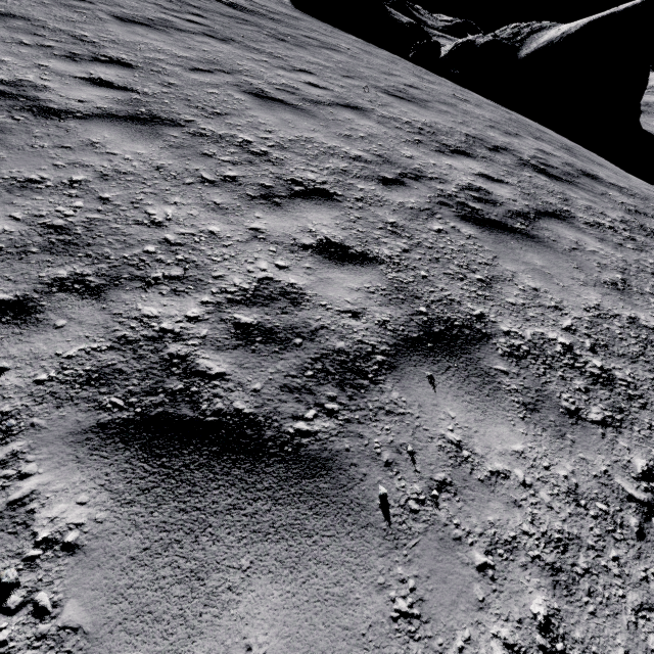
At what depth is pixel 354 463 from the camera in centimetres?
166

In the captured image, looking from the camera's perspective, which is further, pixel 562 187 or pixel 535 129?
pixel 535 129

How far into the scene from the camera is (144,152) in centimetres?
329

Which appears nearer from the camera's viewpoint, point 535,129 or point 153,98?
point 153,98

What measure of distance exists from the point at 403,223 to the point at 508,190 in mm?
2887

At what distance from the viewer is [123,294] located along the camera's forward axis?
2.03 m

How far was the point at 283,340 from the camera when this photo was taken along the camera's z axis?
2092 mm

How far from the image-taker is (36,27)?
5.11 m

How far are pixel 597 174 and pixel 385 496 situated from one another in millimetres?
10163

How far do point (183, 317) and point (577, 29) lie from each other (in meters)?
25.5

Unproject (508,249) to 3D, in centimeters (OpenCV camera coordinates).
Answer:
(209, -89, 376)

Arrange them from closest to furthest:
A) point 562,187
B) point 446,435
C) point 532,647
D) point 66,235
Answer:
point 532,647
point 446,435
point 66,235
point 562,187

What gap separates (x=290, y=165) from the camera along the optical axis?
3906mm

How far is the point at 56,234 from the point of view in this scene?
2242 millimetres

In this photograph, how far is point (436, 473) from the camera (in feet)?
5.68

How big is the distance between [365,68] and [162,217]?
9687mm

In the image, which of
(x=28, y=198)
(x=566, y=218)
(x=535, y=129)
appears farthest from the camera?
(x=535, y=129)

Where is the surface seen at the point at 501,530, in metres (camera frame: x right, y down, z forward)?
(0.86, 1.00, 1.61)

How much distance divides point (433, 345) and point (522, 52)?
24691mm

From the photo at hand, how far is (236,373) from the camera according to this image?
1.85 meters

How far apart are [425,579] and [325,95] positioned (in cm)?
758

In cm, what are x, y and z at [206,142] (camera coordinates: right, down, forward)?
(-139, -213, 378)

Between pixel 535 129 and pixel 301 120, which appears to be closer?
pixel 301 120
